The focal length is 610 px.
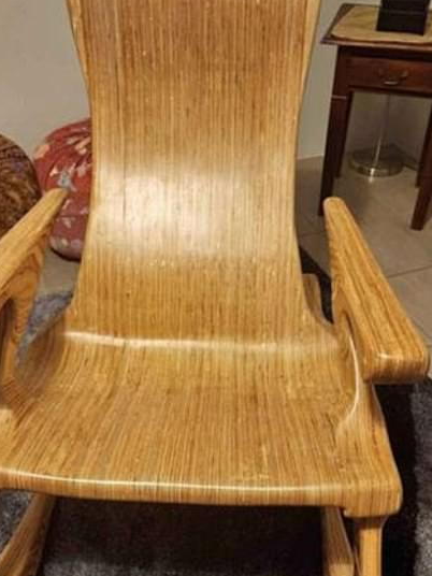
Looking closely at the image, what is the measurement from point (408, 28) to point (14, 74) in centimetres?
110

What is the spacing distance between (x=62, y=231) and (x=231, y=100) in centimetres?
80

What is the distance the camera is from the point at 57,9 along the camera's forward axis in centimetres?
176

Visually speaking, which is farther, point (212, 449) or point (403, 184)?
point (403, 184)

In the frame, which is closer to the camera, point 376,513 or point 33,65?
point 376,513

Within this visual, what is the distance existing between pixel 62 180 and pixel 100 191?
2.27ft

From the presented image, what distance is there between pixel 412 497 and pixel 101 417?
0.60 metres

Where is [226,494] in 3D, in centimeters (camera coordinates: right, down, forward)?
(1, 23, 66)

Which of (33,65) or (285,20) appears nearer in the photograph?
(285,20)

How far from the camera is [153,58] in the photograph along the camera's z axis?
96cm

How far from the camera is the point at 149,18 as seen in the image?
941 millimetres

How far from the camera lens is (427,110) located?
219 cm

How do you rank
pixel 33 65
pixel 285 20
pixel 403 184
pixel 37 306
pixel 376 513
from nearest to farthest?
pixel 376 513 → pixel 285 20 → pixel 37 306 → pixel 33 65 → pixel 403 184

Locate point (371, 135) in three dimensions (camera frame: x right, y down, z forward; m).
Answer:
(0.59, -0.57, 2.36)

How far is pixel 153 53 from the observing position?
953 mm

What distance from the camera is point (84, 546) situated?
3.21 feet

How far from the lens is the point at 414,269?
5.65ft

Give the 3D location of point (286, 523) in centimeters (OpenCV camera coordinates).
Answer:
(12, 40, 102)

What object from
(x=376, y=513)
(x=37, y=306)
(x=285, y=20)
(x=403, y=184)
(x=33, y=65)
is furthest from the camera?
(x=403, y=184)

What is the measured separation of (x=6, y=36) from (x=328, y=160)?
98cm

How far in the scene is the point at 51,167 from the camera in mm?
1682

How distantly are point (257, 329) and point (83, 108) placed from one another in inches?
48.3

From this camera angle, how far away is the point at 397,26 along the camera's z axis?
1666 mm
